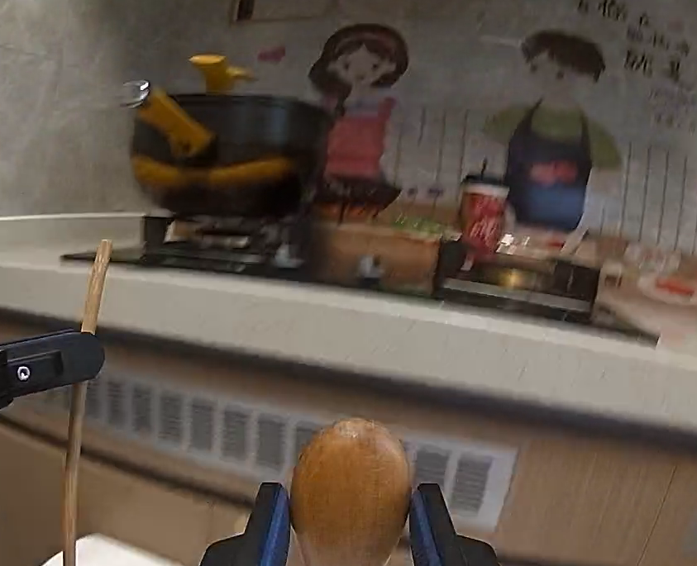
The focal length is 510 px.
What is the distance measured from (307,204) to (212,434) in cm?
41.7

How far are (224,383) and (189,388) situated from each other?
40mm

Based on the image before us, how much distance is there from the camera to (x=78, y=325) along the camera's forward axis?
0.50 metres

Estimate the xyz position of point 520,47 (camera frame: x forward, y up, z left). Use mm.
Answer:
(877, 468, -326)

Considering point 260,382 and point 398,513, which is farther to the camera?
point 260,382

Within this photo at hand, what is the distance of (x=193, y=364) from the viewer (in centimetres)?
46.9

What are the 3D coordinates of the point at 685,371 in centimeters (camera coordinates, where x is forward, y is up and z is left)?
(32.8, -5.8, -26.2)

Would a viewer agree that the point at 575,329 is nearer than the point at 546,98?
Yes

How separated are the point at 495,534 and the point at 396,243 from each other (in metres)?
0.64

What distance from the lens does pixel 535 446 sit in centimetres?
39.1

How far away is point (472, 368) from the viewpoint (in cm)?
37.6

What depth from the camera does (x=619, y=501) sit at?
0.37m

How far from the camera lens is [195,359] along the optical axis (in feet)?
1.53

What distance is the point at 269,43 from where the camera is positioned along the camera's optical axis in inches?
39.71

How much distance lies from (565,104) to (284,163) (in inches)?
22.13

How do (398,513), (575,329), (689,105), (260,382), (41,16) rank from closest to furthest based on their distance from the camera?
(398,513), (575,329), (260,382), (41,16), (689,105)

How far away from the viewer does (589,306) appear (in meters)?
0.56

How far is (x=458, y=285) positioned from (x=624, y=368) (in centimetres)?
28.2

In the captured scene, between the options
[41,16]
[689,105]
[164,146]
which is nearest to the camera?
[164,146]

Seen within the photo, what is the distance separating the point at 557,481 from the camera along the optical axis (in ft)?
1.27

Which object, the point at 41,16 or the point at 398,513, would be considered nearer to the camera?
the point at 398,513

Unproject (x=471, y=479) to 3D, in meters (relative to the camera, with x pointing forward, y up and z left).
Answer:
(0.407, -0.167, -0.107)

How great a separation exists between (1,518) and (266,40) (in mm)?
1040
